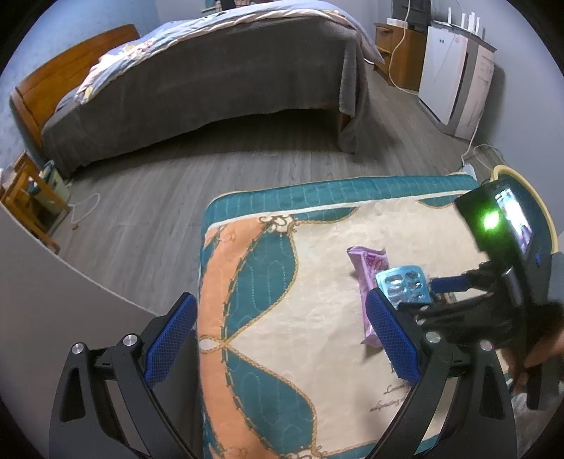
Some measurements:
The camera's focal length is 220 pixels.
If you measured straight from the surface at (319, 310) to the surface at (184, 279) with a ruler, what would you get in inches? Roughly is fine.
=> 16 inches.
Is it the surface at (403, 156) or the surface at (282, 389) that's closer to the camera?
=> The surface at (282, 389).
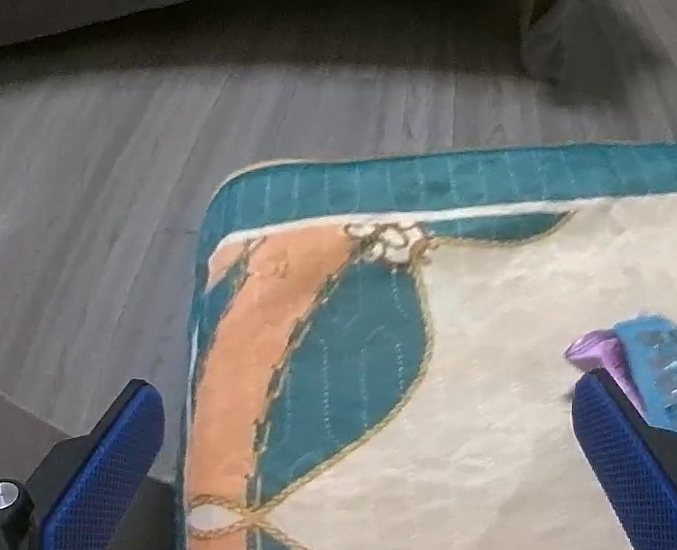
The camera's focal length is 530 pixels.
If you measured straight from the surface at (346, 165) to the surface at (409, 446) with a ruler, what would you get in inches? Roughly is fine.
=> 7 inches.
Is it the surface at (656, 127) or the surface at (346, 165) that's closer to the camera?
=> The surface at (346, 165).
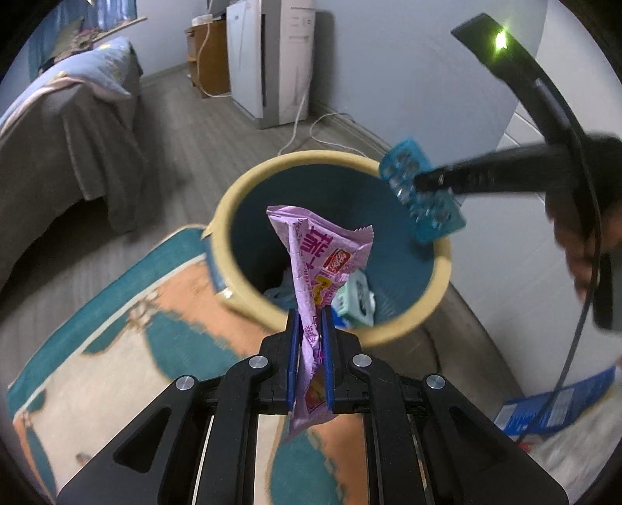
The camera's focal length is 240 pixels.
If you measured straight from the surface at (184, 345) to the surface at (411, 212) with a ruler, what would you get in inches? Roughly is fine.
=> 10 inches.
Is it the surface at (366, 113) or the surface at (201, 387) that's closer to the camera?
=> The surface at (201, 387).
